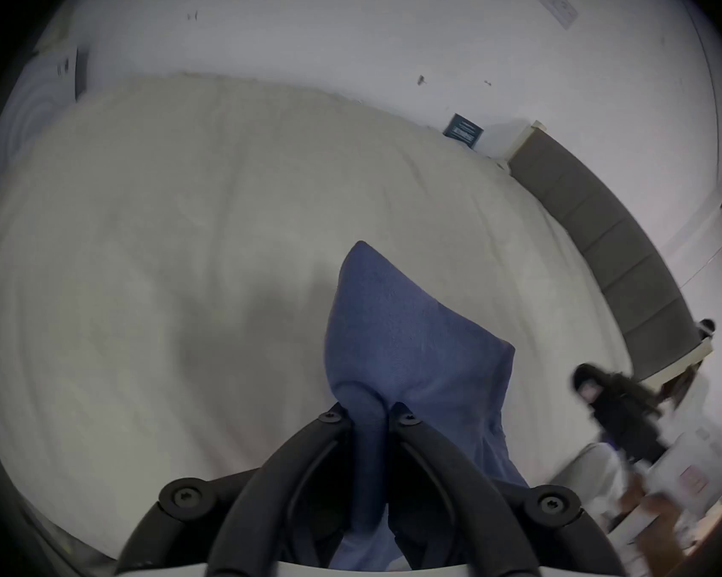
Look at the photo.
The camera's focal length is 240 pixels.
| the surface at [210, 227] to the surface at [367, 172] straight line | 11.3 in |
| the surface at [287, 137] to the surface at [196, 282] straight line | 12.8 in |
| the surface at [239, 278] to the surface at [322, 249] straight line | 4.0 in |
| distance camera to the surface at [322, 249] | 10.9 in |
